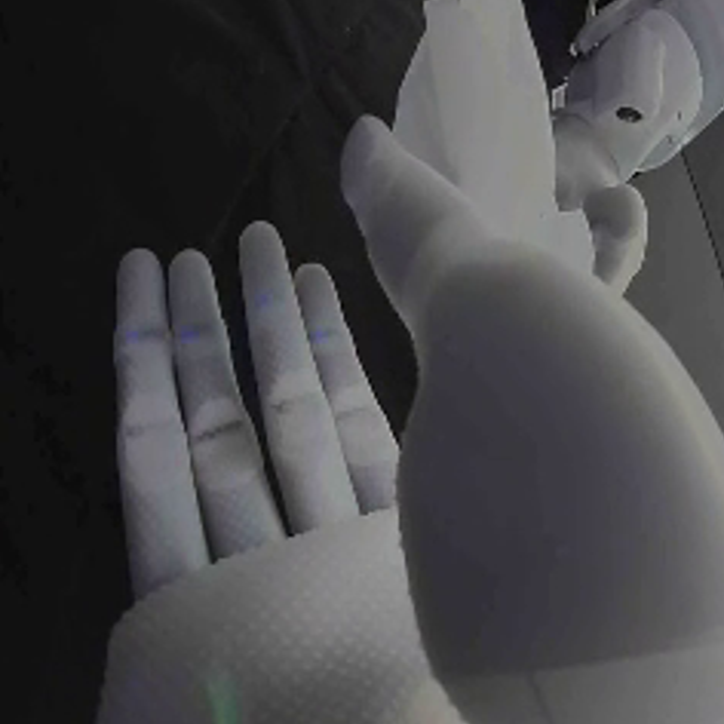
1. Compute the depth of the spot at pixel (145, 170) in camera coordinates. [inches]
I'd estimate 21.9 inches.
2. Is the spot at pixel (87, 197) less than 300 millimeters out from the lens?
no
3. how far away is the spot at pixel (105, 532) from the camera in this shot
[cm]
It's about 45.8 centimeters away.
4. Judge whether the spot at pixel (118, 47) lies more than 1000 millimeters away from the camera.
no
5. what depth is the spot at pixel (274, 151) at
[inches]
Close to 29.5 inches.
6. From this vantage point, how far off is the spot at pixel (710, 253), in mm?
About 1241 millimeters.
